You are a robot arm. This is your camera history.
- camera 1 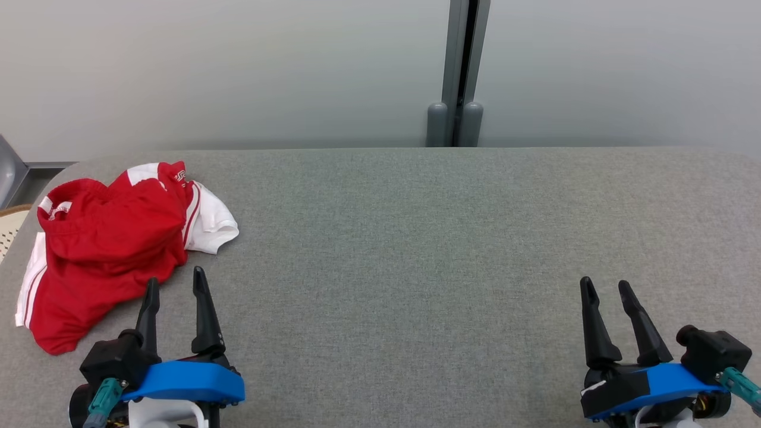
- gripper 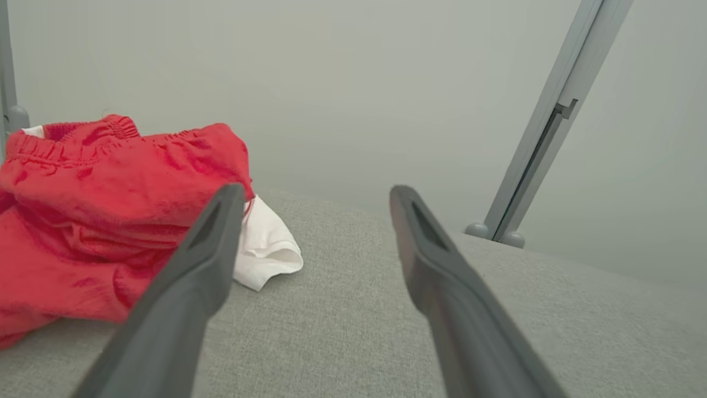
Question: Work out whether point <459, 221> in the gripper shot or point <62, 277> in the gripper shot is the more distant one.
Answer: The farther one is point <459, 221> in the gripper shot.

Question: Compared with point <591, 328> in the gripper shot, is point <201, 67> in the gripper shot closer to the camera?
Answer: no

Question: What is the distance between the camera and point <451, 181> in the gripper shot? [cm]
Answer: It's 72.9 cm away.

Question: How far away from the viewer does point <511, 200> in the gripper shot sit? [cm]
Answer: Depth: 74.7 cm.

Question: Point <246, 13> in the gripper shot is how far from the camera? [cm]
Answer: The depth is 62.5 cm.

